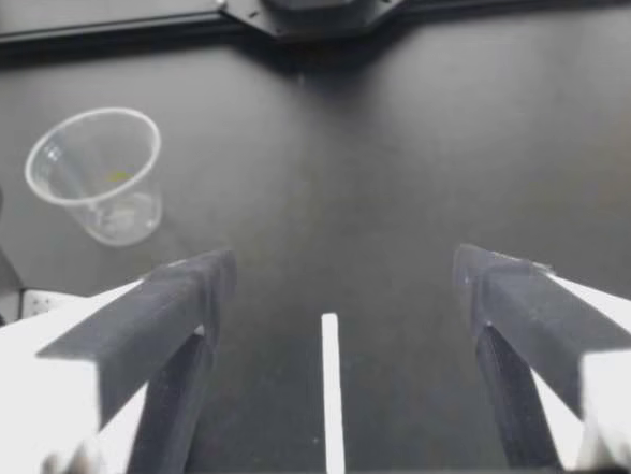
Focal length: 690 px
**Question:** The cup at x=99, y=173 is how far from the camera (centimetres)? Round it.
**Answer:** 54cm

**Question:** Pixel x=84, y=129 is how far from the camera (centimetres)? Round it.
**Answer:** 50cm

**Question:** Pixel x=144, y=104 is how far from the camera (centimetres)? Round it.
**Answer:** 60cm

**Question:** Pixel x=285, y=359 is how far from the camera (centimetres)? Round it.
**Answer:** 44cm

**Question:** Pixel x=281, y=290 is how far from the camera (centimetres)? Round it.
**Answer:** 47cm

**Question:** Pixel x=592, y=148 is how far from the camera (centimetres)? Round it.
**Answer:** 51cm

